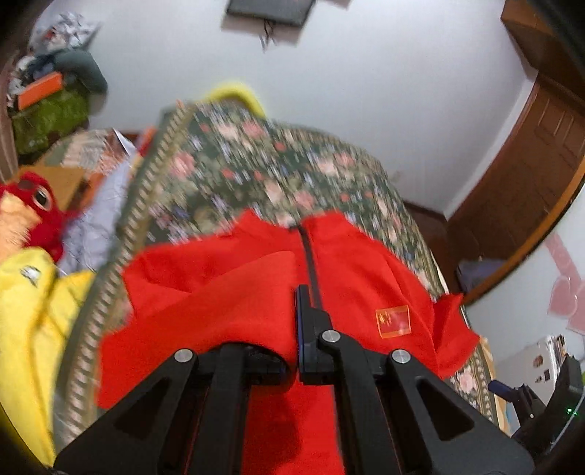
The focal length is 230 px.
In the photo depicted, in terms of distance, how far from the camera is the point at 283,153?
50.3 cm

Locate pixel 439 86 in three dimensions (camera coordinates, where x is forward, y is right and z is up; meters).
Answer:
(1.008, 0.979, 0.994)

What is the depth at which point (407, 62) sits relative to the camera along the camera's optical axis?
909mm

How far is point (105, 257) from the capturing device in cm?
26.5

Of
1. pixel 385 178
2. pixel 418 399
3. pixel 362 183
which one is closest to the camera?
pixel 418 399

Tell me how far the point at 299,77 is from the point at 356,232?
3.500ft

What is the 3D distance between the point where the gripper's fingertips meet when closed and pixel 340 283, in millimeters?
186

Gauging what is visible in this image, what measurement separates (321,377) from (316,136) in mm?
651

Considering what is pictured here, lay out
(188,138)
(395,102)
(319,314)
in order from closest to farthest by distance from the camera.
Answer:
1. (319,314)
2. (188,138)
3. (395,102)

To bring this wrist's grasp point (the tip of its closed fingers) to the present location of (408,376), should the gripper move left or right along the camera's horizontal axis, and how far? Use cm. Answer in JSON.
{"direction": "right", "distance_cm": 3.8}

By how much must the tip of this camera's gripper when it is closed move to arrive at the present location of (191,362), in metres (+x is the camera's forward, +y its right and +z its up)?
(-0.068, -0.035, -0.009)

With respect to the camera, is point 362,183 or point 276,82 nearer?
point 362,183

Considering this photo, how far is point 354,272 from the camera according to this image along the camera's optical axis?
0.317m

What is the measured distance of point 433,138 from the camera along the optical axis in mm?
1322

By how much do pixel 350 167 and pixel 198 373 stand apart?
1.871 ft

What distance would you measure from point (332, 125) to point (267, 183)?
3.435ft

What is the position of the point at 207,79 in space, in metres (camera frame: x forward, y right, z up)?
(0.948, -0.470, 0.858)

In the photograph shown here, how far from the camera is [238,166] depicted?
1.338ft

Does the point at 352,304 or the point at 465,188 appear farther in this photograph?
the point at 465,188

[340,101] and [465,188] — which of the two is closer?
[340,101]

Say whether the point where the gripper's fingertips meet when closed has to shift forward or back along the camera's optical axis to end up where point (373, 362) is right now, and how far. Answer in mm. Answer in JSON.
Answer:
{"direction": "back", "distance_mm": 62}

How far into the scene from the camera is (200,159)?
36.9 cm

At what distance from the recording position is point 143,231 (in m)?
0.306

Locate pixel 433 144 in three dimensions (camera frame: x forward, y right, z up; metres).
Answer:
(1.365, 1.066, 0.694)

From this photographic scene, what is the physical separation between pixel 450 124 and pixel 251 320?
1868 millimetres

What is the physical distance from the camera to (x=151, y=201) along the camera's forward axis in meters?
0.317

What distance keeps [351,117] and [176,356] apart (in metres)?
1.447
